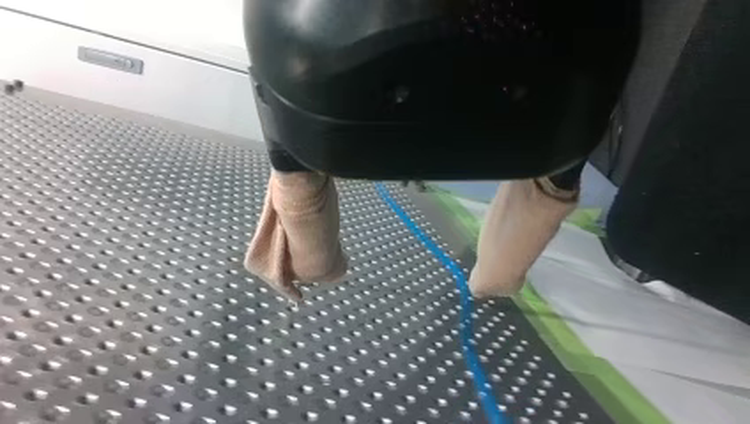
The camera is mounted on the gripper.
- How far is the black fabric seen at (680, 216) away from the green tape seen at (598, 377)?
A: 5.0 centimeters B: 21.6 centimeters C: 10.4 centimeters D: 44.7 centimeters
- D: 44.7 centimeters
